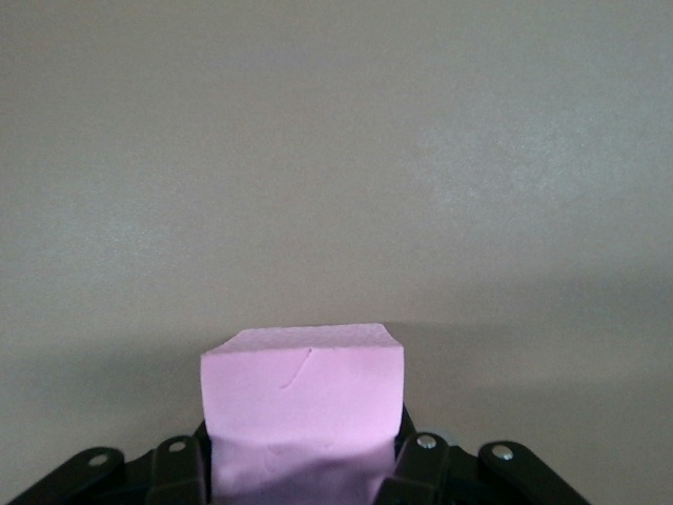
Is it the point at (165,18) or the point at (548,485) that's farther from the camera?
The point at (165,18).

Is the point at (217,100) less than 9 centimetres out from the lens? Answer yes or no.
No.

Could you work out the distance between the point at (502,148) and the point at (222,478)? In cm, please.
Roughly 17.7 centimetres.

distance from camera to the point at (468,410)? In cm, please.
Roughly 19.2 centimetres.

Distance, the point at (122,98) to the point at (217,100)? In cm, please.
Roughly 4.8 centimetres.

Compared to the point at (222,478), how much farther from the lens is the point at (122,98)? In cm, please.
Roughly 8.2 centimetres.

